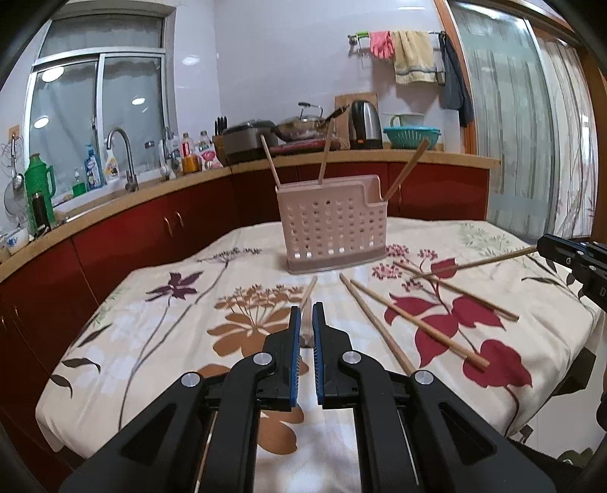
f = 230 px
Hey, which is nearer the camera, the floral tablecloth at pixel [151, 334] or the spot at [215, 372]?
the spot at [215, 372]
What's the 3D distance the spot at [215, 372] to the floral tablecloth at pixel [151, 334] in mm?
146 mm
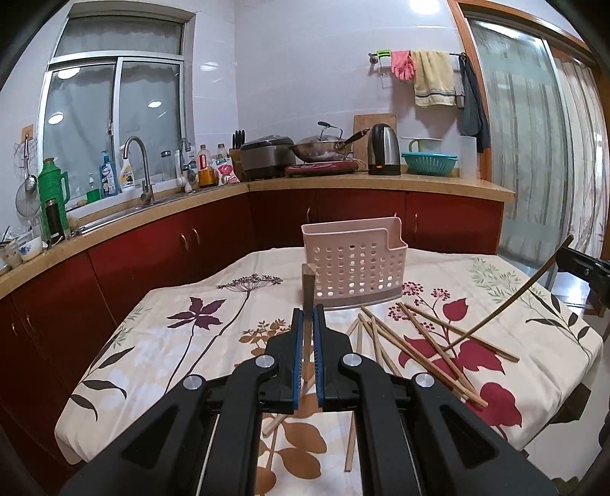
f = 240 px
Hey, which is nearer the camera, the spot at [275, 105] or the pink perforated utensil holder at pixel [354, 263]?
the pink perforated utensil holder at pixel [354, 263]
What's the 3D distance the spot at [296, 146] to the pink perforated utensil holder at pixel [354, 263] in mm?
897 mm
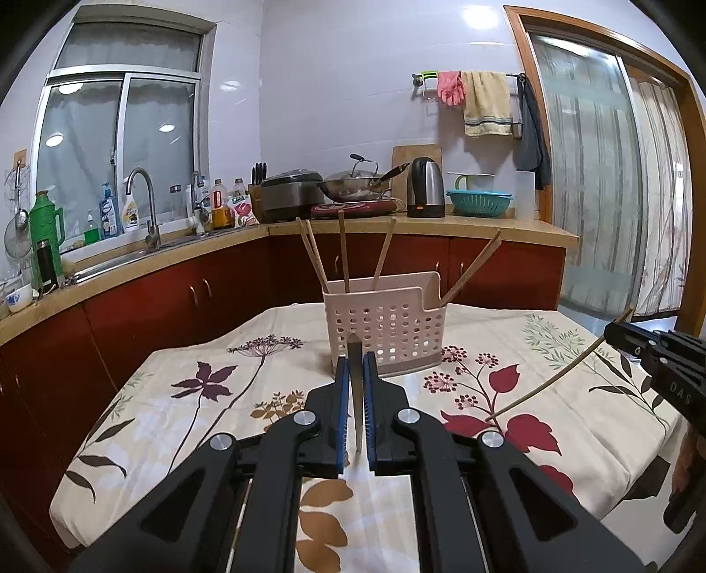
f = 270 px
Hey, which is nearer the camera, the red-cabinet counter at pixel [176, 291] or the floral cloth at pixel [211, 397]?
the floral cloth
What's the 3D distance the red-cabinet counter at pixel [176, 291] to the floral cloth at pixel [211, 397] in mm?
506 mm
